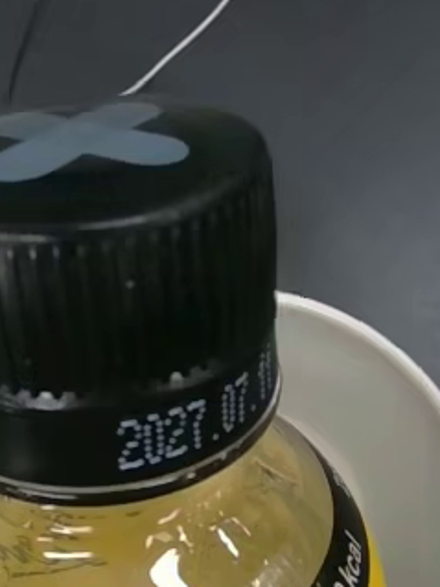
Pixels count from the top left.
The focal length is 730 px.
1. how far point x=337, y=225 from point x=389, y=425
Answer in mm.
1031 millimeters
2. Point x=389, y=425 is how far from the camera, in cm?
33.7 centimeters
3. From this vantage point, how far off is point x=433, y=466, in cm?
31.2 centimeters
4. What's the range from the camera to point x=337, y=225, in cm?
134.5 centimeters
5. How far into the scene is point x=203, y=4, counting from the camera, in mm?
1542 millimeters
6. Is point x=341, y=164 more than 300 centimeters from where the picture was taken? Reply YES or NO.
NO
